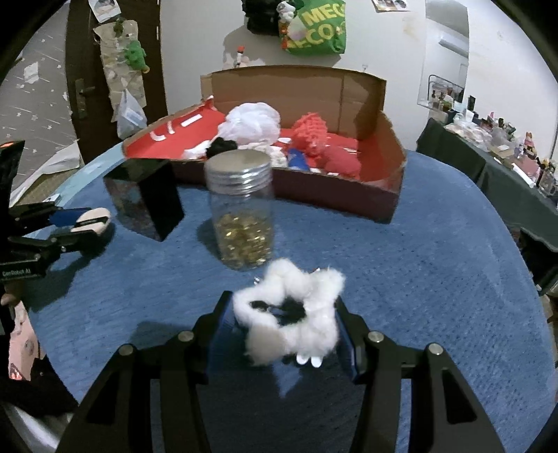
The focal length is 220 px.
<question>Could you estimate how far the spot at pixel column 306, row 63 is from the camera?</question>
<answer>89.3 cm</answer>
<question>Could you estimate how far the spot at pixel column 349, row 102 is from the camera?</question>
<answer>32.1 cm</answer>
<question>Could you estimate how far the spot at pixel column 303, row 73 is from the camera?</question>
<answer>30.8 cm</answer>
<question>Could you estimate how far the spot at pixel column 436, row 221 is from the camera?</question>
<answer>20.1 cm</answer>
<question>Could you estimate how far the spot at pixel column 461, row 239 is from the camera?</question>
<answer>18.1 cm</answer>
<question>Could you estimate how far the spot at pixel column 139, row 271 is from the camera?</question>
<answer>15.2 cm</answer>
